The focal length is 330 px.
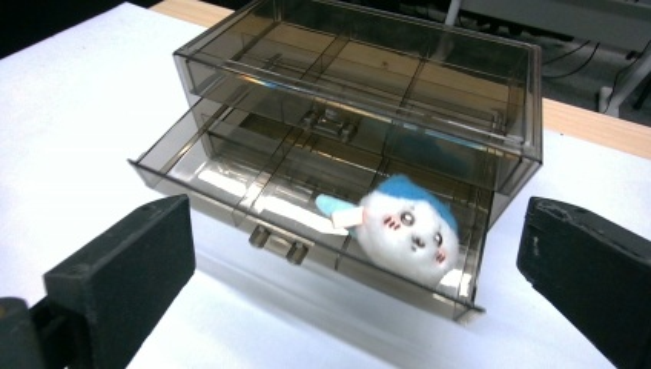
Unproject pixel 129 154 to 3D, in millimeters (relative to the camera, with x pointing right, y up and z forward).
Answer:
(-177, 28, 302)

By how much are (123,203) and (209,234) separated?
0.080 meters

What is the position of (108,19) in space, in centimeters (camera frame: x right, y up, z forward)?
(-29.9, 23.0, 45.8)

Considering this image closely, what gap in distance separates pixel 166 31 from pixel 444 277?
45.6 centimetres

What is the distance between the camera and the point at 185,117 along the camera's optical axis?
244mm

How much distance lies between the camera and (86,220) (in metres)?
0.257

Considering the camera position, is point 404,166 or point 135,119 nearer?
point 404,166

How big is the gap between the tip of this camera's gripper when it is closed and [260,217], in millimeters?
93

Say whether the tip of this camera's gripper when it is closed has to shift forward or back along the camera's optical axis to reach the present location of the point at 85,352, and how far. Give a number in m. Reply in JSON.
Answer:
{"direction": "back", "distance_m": 0.056}

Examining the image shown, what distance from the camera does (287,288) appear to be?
0.230 metres

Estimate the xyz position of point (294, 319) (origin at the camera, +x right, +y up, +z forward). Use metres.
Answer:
(-0.020, -0.087, 0.216)

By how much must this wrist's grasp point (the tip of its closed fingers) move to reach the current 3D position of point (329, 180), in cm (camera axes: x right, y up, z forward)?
(-0.5, 1.2, 13.7)

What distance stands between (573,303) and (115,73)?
17.85 inches

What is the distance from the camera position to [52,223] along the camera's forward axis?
25.4 cm

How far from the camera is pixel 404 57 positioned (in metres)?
0.281

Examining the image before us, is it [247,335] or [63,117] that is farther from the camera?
[63,117]

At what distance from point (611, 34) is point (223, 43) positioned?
5.456 ft

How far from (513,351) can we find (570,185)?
0.170 meters

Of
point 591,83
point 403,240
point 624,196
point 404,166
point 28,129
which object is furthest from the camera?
point 591,83

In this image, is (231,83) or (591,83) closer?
(231,83)

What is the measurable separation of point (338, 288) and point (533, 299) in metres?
0.136

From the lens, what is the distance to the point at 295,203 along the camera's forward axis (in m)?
0.250

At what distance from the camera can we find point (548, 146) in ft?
1.071

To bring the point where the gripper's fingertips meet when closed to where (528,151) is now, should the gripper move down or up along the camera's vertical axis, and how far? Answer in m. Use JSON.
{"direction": "up", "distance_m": 0.026}

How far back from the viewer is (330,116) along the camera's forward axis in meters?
0.206

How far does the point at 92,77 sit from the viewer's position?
0.373 metres

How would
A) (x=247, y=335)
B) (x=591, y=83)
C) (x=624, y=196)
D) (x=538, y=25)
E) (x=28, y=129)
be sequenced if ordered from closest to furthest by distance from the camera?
(x=247, y=335) → (x=624, y=196) → (x=28, y=129) → (x=538, y=25) → (x=591, y=83)
